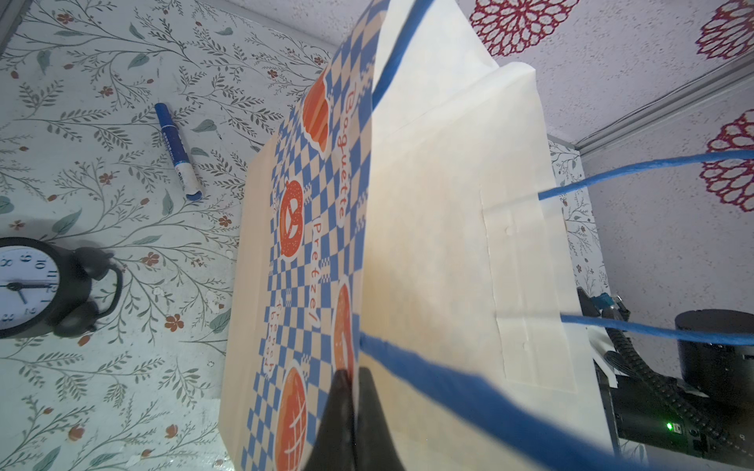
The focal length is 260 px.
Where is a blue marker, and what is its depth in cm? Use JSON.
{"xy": [192, 188], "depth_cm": 33.2}
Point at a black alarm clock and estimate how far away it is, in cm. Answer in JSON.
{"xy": [48, 273], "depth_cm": 25.4}
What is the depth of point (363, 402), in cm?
7.3
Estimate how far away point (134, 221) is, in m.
0.32
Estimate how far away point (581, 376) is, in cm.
19.3
